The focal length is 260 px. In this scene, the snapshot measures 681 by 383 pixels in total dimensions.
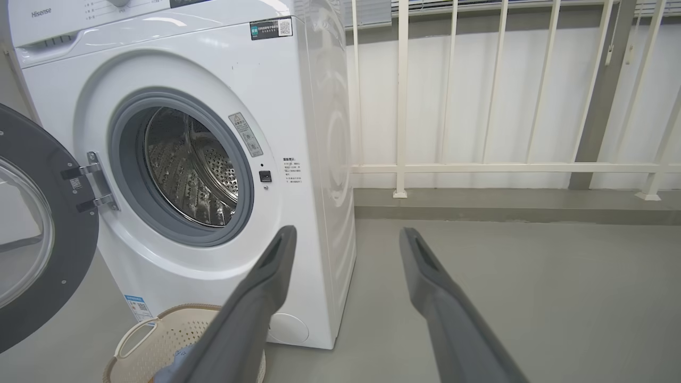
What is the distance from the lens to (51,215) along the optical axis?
0.45 m

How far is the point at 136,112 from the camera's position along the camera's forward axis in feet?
1.56

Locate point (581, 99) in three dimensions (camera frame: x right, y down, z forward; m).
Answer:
(1.001, -0.375, 1.043)

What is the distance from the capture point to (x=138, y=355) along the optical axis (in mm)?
527

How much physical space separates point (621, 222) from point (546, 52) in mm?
756

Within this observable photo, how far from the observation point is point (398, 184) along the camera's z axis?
125.6 cm

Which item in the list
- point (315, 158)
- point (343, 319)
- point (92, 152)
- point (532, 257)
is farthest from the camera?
point (532, 257)

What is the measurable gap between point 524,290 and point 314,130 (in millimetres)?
756

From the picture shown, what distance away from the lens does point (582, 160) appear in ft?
3.71

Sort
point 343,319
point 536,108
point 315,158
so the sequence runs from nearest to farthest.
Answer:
1. point 315,158
2. point 343,319
3. point 536,108

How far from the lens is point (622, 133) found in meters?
0.99

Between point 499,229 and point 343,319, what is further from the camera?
point 499,229

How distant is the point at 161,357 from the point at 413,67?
1252 millimetres

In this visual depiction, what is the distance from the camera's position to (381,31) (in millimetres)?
1054

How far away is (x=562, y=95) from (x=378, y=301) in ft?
3.66

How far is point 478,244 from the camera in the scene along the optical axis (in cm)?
98.5

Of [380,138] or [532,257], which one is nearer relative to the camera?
[532,257]

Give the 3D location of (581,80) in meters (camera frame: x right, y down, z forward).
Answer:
(0.977, -0.444, 1.017)

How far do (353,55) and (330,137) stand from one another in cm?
70.5

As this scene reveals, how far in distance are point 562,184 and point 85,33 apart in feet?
5.61

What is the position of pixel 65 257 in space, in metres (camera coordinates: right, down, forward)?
(-0.525, 0.130, 0.476)

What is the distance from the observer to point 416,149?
1228 mm

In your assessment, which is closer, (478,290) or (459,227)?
(478,290)
